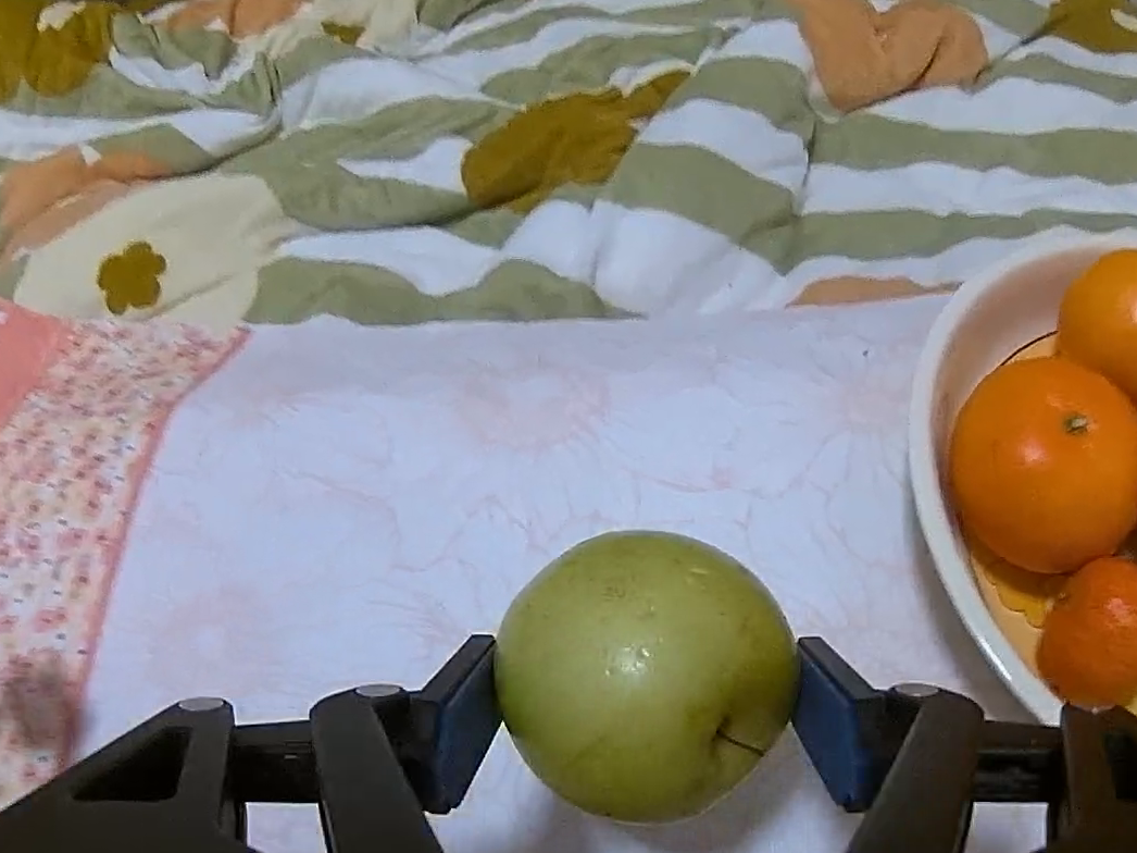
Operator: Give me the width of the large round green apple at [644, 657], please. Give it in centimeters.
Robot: Close to 4.7 centimeters.
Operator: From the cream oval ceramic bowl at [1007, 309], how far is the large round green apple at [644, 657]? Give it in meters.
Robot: Close to 0.188 meters.
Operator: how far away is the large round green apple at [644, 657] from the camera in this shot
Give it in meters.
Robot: Estimated at 0.114 meters.
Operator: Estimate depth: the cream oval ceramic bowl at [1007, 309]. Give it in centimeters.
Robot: Maybe 24.0 centimeters.
